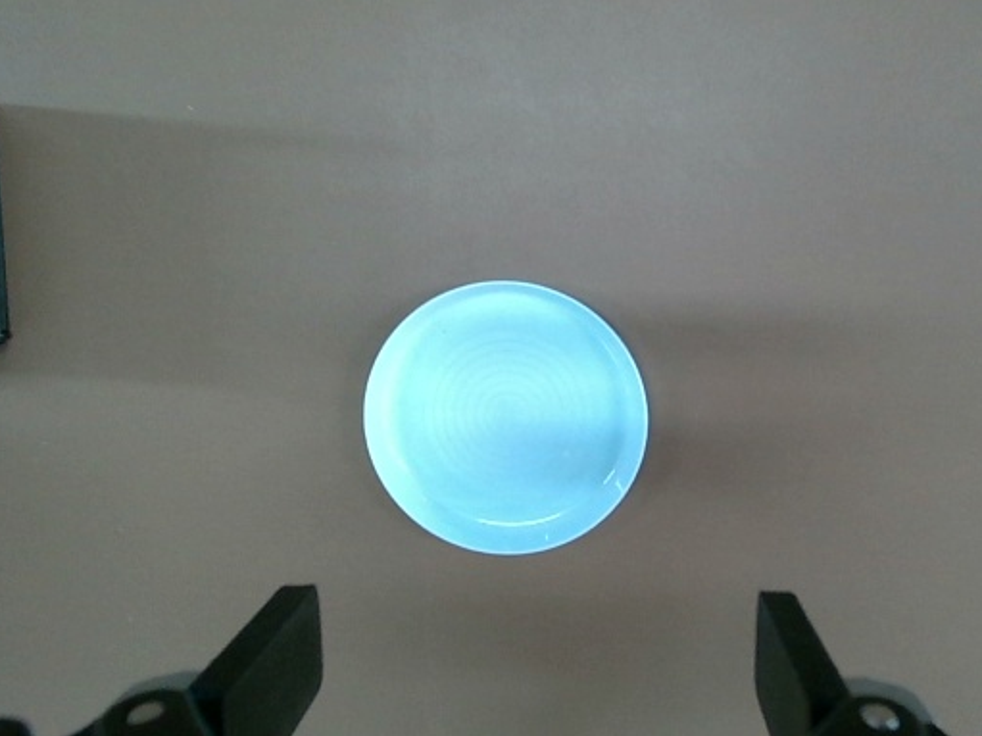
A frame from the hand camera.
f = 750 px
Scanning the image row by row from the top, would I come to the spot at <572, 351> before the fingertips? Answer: Yes.
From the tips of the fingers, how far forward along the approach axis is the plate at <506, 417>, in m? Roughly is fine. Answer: Looks like 0.34 m.
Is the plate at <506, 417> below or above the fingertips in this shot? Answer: The plate at <506, 417> appears above the fingertips in the shot.
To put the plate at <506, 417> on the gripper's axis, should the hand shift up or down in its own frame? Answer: Shift down.
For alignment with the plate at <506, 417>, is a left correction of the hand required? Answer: yes
